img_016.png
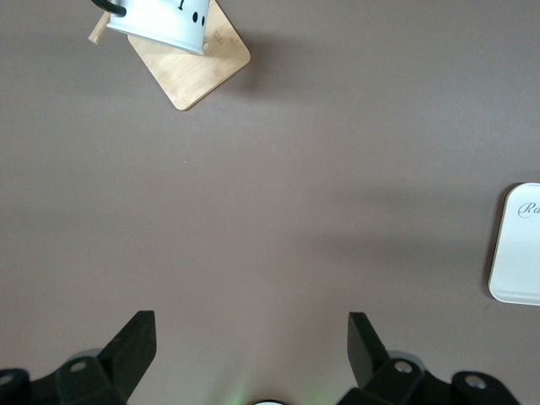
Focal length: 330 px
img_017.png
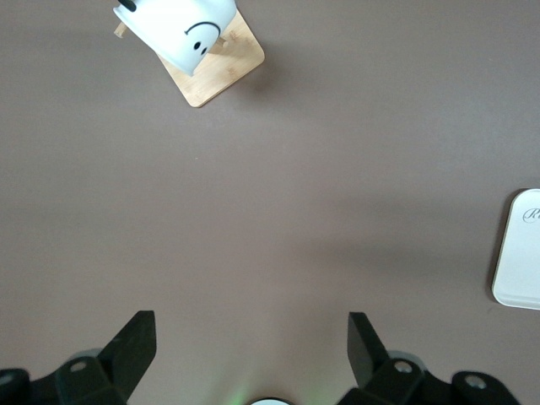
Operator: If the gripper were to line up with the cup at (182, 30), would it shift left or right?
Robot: Left
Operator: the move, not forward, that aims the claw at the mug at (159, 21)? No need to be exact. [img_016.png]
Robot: 9 cm to the left, then 22 cm up
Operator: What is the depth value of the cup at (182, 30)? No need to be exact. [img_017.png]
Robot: About 32 cm
